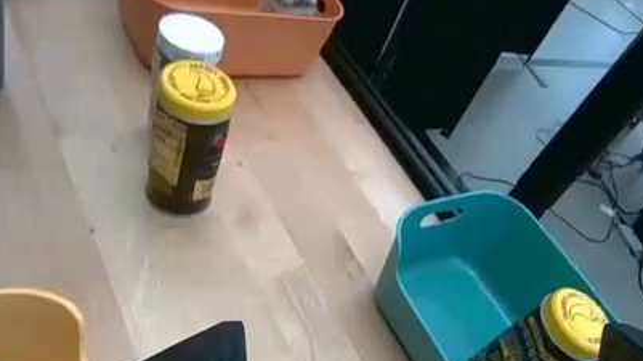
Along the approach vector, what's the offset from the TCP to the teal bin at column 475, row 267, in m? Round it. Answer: 0.34 m
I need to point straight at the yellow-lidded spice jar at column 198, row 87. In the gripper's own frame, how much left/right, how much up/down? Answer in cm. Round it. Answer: 12 cm to the left, 4 cm up
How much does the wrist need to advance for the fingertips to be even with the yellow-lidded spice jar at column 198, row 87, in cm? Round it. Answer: 25 cm
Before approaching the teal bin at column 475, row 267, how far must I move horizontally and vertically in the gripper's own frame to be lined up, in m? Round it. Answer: 0.08 m to the right, 0.12 m down
